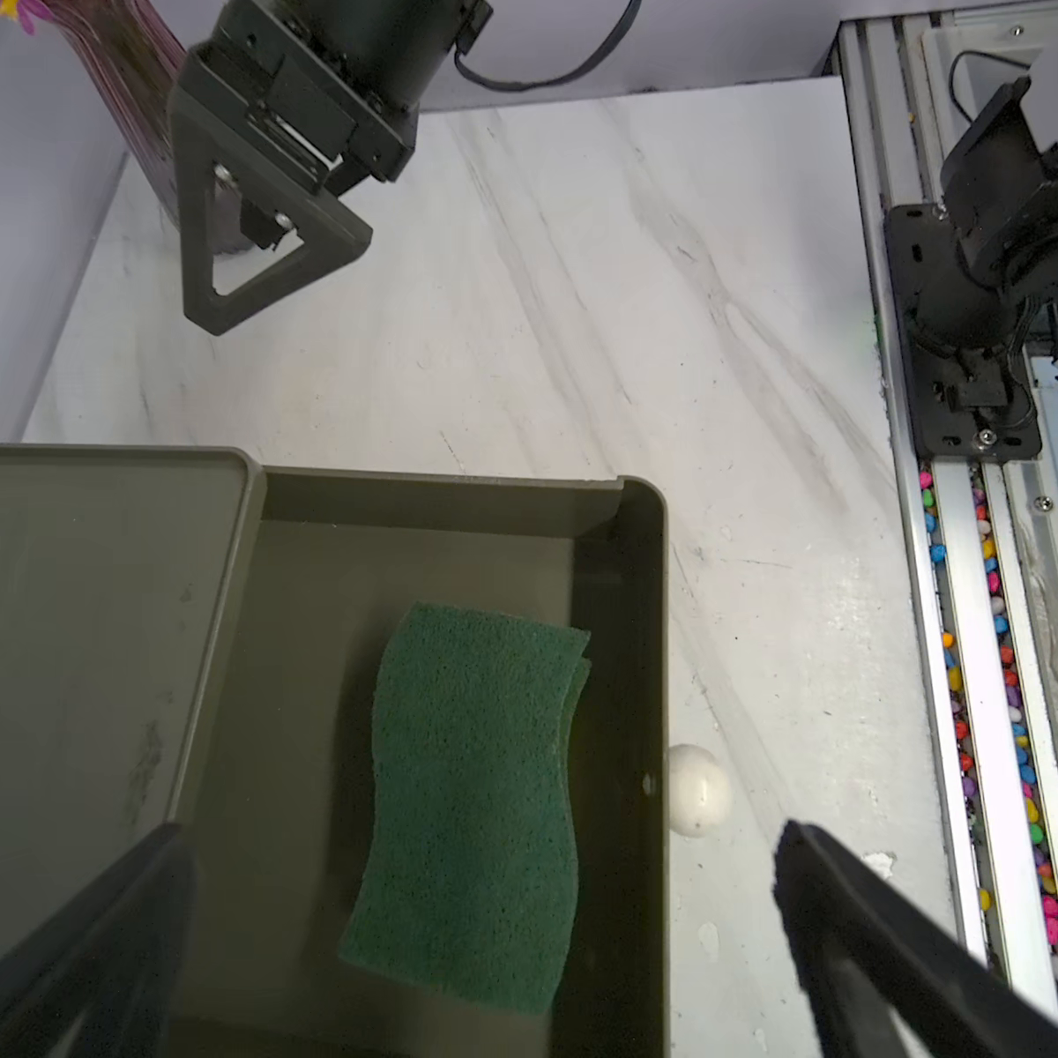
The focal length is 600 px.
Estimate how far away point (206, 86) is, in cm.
17.5
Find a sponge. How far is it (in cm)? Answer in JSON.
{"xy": [469, 887], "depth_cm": 18.6}
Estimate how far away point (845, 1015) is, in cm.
8.1
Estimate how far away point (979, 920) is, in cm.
31.8
